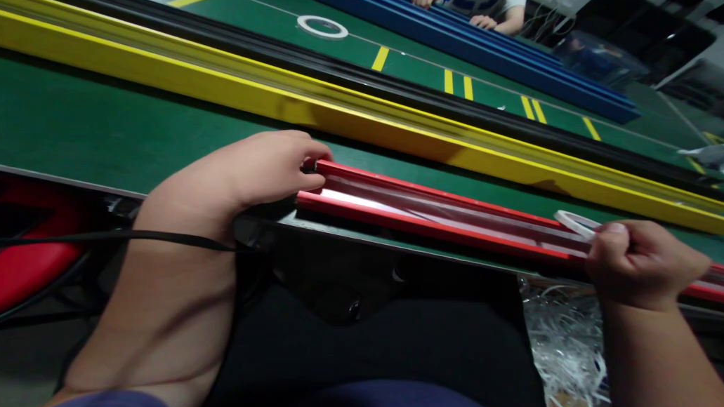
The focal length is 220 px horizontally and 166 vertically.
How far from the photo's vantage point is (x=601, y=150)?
16.64 inches

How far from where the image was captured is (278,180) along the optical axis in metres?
0.190

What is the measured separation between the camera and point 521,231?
305 millimetres

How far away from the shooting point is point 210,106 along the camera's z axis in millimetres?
286

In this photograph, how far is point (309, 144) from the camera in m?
0.211

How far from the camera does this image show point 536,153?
1.063ft

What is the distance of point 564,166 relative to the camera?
0.329m

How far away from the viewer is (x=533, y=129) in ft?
1.263

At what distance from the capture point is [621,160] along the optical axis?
16.22 inches
